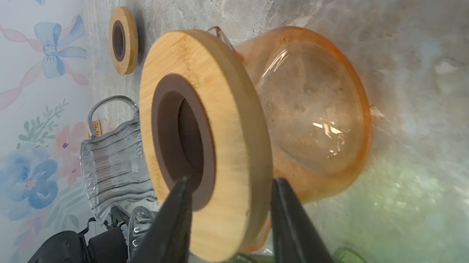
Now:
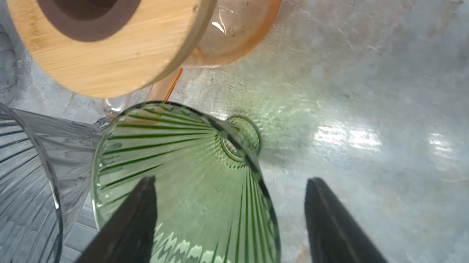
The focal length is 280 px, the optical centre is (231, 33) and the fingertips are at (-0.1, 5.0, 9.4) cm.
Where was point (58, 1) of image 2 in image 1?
[170, 168]
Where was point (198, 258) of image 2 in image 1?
out of view
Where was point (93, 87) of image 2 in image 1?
[194, 247]
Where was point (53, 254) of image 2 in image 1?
out of view
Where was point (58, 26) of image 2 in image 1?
[169, 189]
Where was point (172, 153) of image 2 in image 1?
out of view
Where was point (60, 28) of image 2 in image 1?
[170, 190]
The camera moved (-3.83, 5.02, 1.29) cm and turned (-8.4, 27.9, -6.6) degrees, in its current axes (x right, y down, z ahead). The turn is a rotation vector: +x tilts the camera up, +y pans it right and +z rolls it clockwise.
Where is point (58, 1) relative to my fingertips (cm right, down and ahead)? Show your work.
Same point in image 1: (170, 168)
Lens distortion: small, but non-square pixels can throw off triangulation
Depth ≈ 10.8 cm
Right of the camera = (x − centre x) × depth ÷ focal length = (58 − 231) × 10.8 ÷ 280 = -6.7 cm
Down from the camera = (y − centre y) × depth ÷ focal length = (1 − 33) × 10.8 ÷ 280 = -1.2 cm
Offset = (right, down, depth) − fingertips = (-6.7, -1.2, 10.8) − (-0.1, 5.0, 9.4) = (-6.6, -6.2, 1.4) cm
Between the fingers? no
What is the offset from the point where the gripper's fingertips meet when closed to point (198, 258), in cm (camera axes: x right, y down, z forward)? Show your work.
Same point in image 1: out of view, so can't triangulate
Depth ≈ 14.0 cm
Right of the camera ≈ -1.6 cm
Down from the camera ≈ 10.6 cm
Offset = (right, down, depth) − fingertips = (-1.6, 10.6, 14.0) − (-0.1, 5.0, 9.4) = (-1.5, 5.6, 4.6) cm
Between the fingers? no
